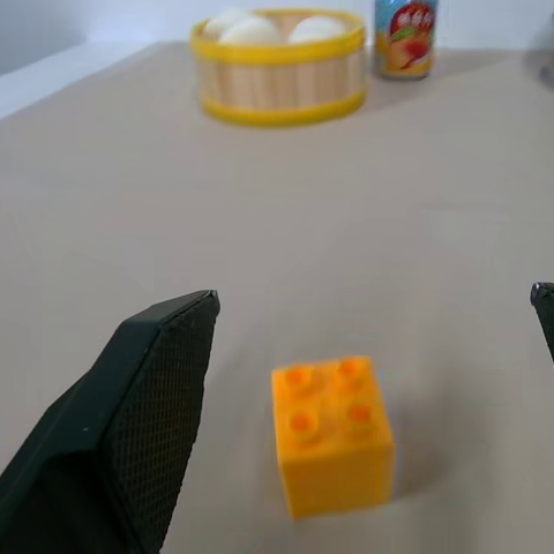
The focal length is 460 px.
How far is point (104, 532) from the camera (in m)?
0.060
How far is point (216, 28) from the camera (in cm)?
41.8
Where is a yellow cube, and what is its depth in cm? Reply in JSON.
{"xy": [332, 435], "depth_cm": 12.7}
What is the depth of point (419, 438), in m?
0.161
